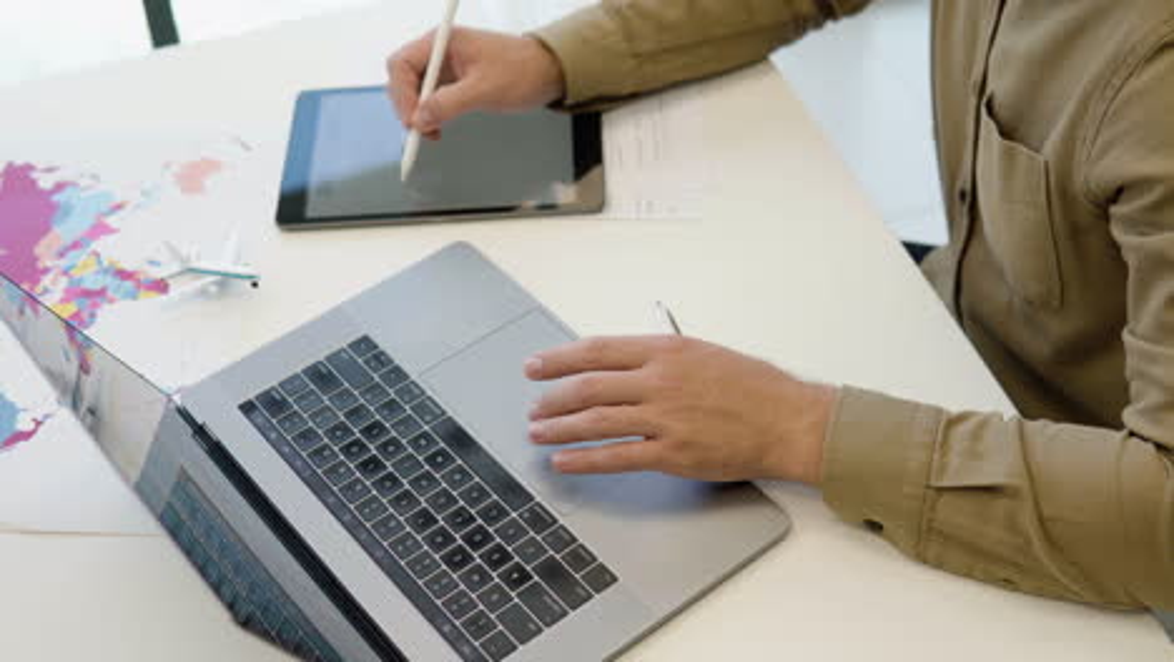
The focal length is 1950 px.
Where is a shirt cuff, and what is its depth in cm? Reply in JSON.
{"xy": [881, 462], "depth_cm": 117.4}
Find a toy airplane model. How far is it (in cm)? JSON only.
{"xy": [209, 267], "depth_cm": 134.0}
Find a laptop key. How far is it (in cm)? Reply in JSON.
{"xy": [482, 465], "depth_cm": 120.3}
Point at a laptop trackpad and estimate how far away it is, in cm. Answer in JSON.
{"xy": [507, 402], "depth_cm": 124.4}
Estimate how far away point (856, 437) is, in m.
1.184
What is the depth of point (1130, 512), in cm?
113.0
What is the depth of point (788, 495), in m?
1.202
